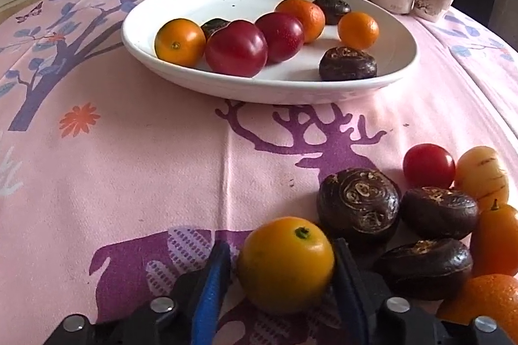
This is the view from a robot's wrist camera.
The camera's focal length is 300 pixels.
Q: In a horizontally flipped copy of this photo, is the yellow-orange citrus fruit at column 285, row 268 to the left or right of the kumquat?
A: right
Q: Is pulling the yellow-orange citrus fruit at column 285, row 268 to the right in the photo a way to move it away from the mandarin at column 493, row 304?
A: no
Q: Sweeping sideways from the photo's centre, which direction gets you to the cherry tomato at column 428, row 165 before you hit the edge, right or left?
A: right
